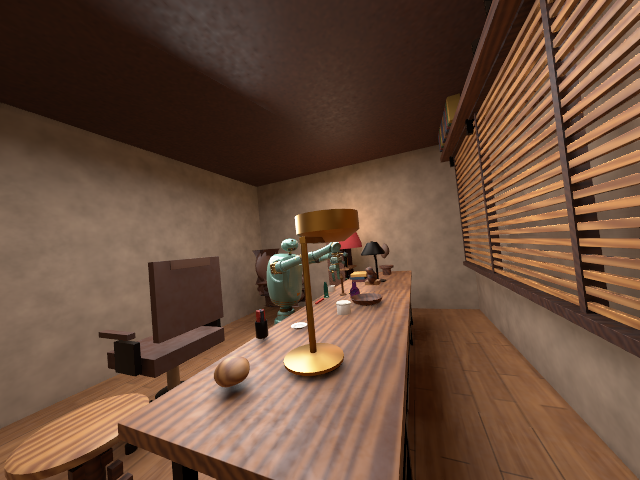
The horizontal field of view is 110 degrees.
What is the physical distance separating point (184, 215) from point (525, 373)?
15.248 ft

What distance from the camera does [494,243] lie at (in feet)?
7.364

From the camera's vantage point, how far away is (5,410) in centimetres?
195.5

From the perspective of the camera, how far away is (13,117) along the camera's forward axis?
84.84 inches

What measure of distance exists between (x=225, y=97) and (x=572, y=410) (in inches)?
151.69

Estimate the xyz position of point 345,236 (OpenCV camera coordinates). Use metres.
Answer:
(0.136, -0.019, 1.205)

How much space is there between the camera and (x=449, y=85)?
2.449 meters

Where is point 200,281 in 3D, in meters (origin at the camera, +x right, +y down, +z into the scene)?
(-0.978, 0.340, 1.846)

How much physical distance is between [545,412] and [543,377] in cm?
50.2

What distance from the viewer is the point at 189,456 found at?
0.587 m

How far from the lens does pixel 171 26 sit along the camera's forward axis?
1562 mm

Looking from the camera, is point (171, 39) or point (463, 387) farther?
point (463, 387)

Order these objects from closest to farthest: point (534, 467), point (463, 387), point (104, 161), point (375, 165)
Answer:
point (534, 467) → point (463, 387) → point (104, 161) → point (375, 165)

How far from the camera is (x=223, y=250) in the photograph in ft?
14.306

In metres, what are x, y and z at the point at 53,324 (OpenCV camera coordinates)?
(-2.668, 0.846, 2.258)

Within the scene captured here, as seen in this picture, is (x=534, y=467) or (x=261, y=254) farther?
(x=261, y=254)

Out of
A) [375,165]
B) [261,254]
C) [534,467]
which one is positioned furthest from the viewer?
[375,165]

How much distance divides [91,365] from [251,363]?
9.108 ft

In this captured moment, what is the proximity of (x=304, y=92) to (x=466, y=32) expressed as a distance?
4.758ft

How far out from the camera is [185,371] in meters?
2.608

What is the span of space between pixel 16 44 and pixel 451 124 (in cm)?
386.4

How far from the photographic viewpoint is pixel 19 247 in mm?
2111

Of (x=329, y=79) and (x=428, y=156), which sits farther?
(x=428, y=156)
